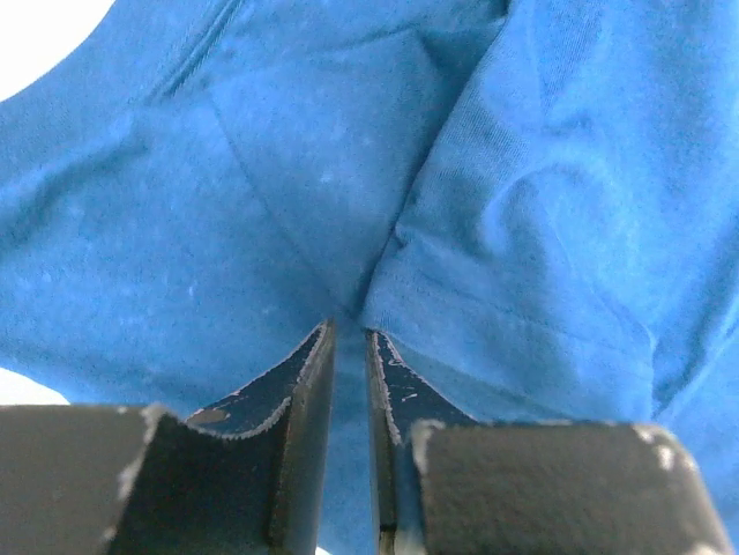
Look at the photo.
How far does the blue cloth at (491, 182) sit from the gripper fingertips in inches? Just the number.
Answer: 2.6
